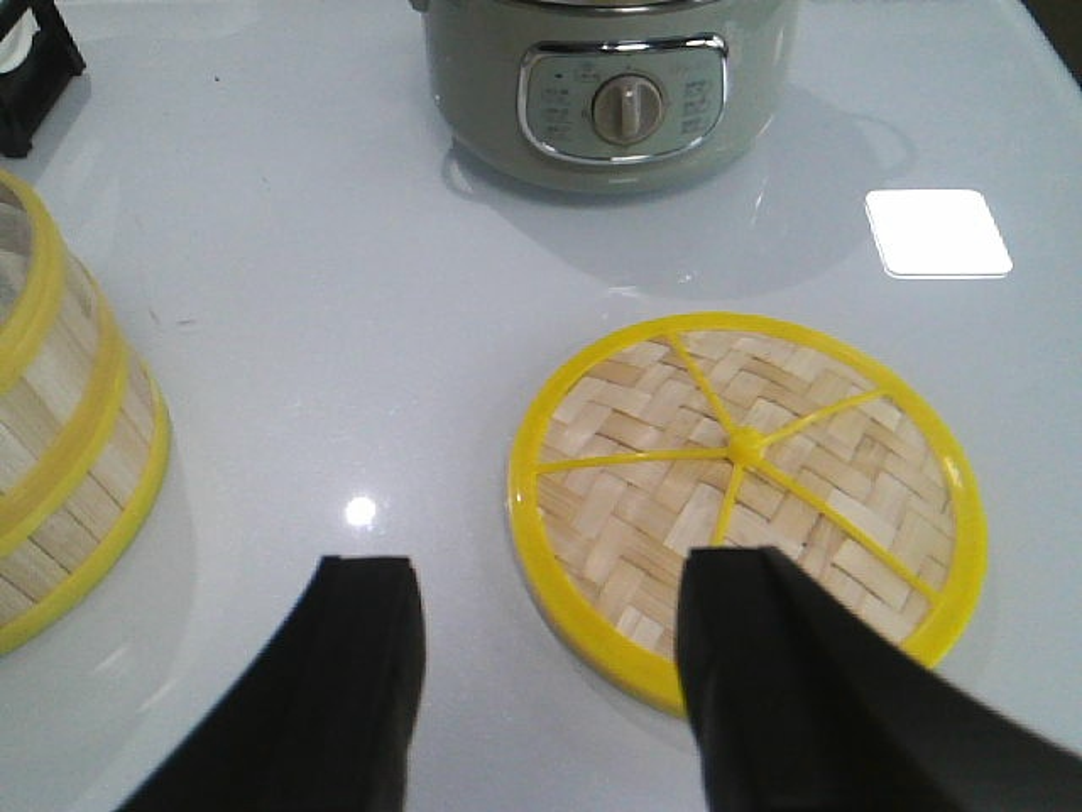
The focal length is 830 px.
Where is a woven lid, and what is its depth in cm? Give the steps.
Pixel: (700, 430)
Edge pixels: (518, 544), (964, 459)
Size in pixels = √((964 − 518)² + (544 − 459)²) = 454 px
True size ≈ 22.1 cm
Depth = focal length × true size / size in pixels = 830 × 22.1 / 454 = 40.4 cm
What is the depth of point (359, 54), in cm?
69.3
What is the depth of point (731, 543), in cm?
36.2
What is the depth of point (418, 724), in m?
0.355
